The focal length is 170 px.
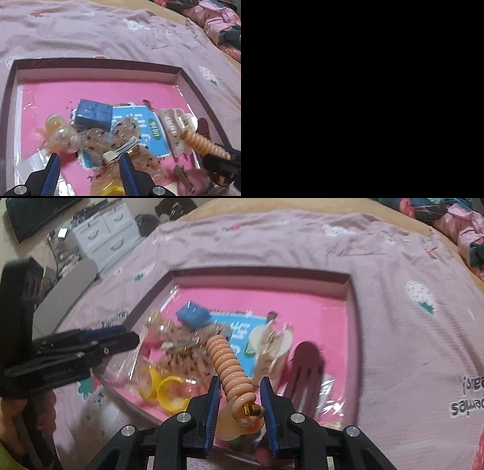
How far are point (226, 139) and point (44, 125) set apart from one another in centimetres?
27.2

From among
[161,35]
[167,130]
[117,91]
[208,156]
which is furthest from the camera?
[161,35]

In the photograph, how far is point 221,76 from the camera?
0.440m

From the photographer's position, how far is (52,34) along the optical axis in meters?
0.315

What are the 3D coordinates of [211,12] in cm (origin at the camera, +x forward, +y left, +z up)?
(83.7, -57.0, 51.8)

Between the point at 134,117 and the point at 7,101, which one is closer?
the point at 7,101

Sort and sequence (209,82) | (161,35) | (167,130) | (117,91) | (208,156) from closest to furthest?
(208,156)
(167,130)
(117,91)
(209,82)
(161,35)

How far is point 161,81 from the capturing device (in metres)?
0.326

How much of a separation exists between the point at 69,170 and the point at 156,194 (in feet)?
0.384

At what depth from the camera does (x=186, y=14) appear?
38.98 inches

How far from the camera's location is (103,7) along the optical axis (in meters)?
0.510

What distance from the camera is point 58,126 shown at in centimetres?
15.2

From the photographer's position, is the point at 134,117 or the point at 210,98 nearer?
the point at 134,117

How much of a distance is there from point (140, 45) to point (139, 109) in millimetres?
195

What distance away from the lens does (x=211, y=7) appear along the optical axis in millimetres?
833

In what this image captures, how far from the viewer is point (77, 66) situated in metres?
0.249

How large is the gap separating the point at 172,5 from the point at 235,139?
0.984m

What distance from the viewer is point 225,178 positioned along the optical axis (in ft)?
0.491

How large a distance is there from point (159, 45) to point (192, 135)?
31.8 cm

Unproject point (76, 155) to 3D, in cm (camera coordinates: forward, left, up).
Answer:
(17.4, 4.7, -6.3)

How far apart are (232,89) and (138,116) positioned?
332mm

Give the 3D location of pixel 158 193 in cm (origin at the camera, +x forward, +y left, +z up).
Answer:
(7.3, -2.0, -4.6)

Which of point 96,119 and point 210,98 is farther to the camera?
point 210,98
